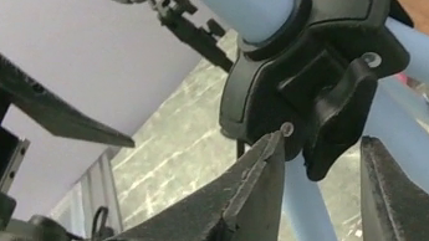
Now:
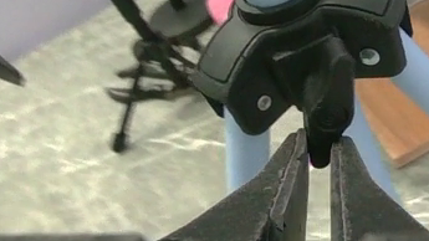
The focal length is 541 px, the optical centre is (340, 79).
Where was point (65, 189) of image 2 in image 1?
hidden
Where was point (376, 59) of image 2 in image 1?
[378, 60]
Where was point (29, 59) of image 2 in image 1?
[152, 119]
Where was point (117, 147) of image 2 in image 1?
hidden
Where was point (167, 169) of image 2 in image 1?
hidden
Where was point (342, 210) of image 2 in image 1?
on the gripper
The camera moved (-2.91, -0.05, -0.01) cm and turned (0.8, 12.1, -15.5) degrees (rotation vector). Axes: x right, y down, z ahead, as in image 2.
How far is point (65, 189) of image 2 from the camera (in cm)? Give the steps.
Match in image 1: hidden, so can't triangulate
Depth by eye: about 56.8 cm
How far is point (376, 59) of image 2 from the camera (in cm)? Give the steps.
Match in image 1: (378, 60)
Lens distortion: small
Corrected for the turn = (378, 60) rotated by (-0.8, -12.1, 15.5) degrees = (267, 63)
Shift in x = 267 - 376 = -109 px
Pixels from centre = 267 - 340 = -73 px
Depth = (focal length * move right - pixels from centre * move ahead) / shift = (541 * (-2.91) - (-73) * (-0.01)) / (-109) = (-1574.31 - 0.73) / (-109) = -1575.04 / (-109) = 14.4 cm
